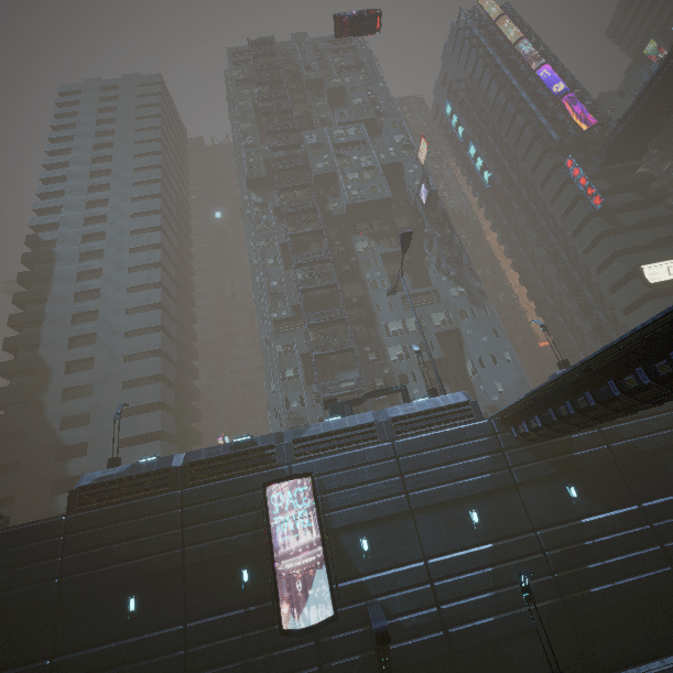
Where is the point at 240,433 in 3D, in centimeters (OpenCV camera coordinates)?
(-1788, 1810, 6587)

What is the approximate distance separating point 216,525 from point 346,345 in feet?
68.6

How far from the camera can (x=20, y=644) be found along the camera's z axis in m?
16.5

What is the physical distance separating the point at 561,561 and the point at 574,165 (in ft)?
168

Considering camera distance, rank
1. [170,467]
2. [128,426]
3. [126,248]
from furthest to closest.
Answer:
[126,248]
[128,426]
[170,467]

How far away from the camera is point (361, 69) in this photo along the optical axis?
63.4 m

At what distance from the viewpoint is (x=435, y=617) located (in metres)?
16.8

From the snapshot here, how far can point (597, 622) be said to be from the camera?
16826 mm

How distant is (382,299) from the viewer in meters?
41.2

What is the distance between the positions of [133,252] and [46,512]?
29.5 m

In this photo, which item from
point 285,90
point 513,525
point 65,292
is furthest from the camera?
point 285,90

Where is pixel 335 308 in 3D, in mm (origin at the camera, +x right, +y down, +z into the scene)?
(-110, -2946, 37746)

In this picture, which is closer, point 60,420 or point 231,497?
point 231,497

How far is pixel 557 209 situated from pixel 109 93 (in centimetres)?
7271

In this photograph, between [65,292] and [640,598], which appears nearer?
[640,598]

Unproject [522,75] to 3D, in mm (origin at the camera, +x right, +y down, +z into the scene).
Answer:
(29785, -41747, 56261)

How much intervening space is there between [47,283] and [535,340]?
76.5m

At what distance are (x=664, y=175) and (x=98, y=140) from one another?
86.3 meters

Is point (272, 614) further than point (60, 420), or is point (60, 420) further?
point (60, 420)

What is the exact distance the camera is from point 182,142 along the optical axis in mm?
67686

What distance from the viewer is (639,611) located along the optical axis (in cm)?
1699

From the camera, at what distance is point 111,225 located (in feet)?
151

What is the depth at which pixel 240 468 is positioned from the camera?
66.4 ft
